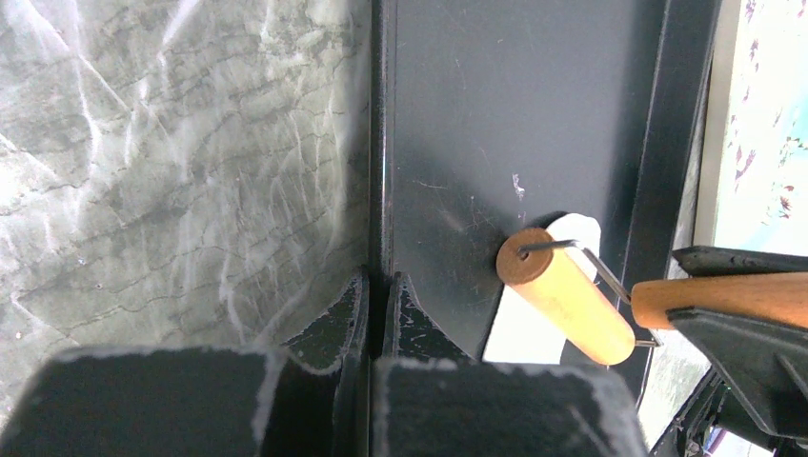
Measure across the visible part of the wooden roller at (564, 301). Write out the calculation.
Actual span ~ 2.6 cm
Endpoints: (548, 318), (588, 278)
Span in the image = sqrt((588 - 548)**2 + (318 - 278)**2) = 57 px
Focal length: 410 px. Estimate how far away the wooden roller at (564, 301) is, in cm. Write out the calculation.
Depth = focal length * actual span / span in the image = 410 * 2.6 / 57 = 18.7 cm
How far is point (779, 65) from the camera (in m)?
0.40
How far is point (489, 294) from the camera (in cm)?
20.2
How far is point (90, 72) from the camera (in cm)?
9.6
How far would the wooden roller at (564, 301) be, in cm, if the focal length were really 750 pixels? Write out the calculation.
Depth = focal length * actual span / span in the image = 750 * 2.6 / 57 = 34.2 cm
